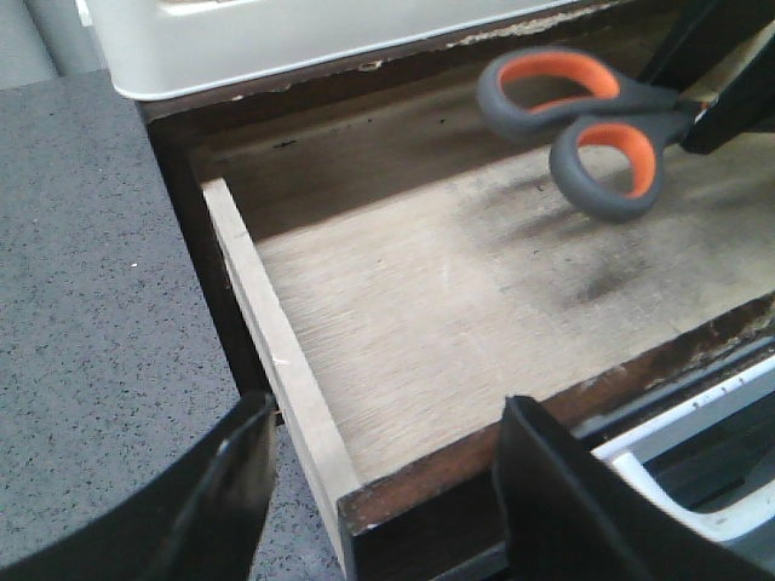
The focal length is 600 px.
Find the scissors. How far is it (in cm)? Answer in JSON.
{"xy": [636, 118], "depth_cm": 23.3}
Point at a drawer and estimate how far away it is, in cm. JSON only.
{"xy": [418, 281], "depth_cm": 26.8}
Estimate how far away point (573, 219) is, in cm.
29.4
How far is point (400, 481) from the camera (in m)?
0.137
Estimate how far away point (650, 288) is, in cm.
26.5
